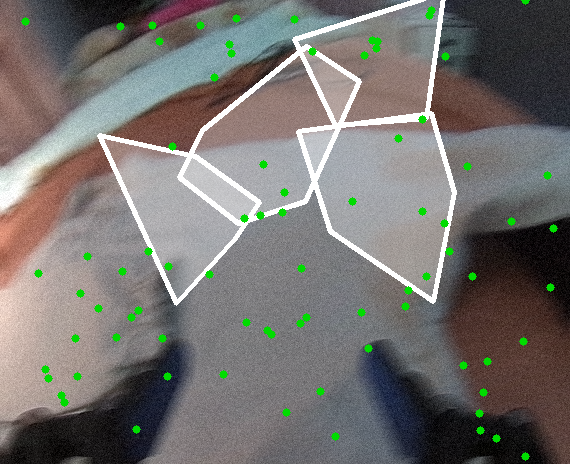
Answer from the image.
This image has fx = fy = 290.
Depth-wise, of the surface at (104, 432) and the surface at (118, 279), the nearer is the surface at (104, 432).
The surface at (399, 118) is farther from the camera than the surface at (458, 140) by 0.079 meters.
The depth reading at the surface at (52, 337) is 0.290 meters.
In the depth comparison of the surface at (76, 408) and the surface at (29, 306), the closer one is the surface at (76, 408).
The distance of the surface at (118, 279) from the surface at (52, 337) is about 0.141 meters.
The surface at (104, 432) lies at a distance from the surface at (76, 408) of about 0.275 meters.
